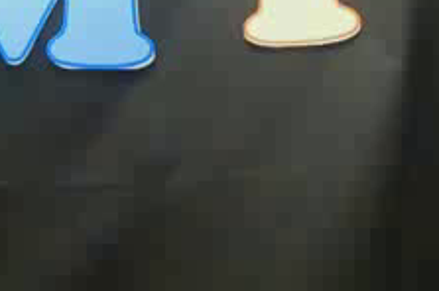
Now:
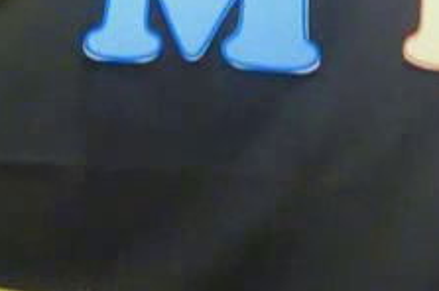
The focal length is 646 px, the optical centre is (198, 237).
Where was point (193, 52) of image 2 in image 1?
[16, 55]
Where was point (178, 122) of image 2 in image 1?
[5, 132]
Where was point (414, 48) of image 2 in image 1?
[255, 27]
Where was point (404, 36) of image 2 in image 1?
[243, 17]
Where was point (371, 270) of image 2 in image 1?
[236, 276]
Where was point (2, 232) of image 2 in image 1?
out of view
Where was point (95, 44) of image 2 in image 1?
out of view
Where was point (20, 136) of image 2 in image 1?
out of view
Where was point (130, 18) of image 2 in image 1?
out of view
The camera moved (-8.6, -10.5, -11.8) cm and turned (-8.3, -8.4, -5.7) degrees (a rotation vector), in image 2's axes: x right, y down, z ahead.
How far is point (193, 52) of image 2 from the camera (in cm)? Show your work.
In image 1: (16, 55)
Lens distortion: too large to triangulate
Depth ≈ 89.7 cm
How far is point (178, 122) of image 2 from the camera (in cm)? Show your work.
In image 1: (5, 132)
Lens distortion: too large to triangulate
Depth ≈ 92.0 cm
